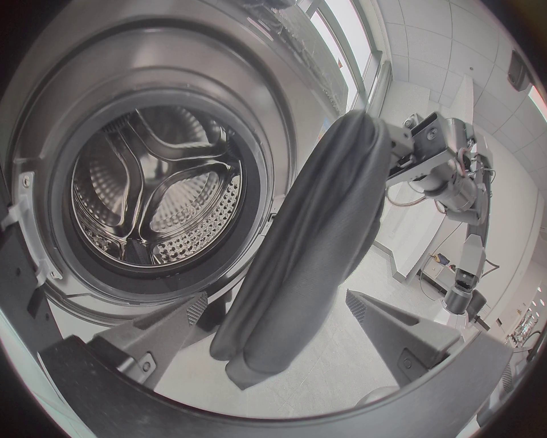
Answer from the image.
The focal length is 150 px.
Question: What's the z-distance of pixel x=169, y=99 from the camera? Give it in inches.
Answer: 3.8 in

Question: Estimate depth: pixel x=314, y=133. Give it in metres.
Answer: 0.269 m

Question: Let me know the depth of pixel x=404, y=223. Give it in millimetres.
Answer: 1810 mm

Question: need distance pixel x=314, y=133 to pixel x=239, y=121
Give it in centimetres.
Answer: 17.4 cm

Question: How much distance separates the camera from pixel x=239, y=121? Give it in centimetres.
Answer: 16.2 cm

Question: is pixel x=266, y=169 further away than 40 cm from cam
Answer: no

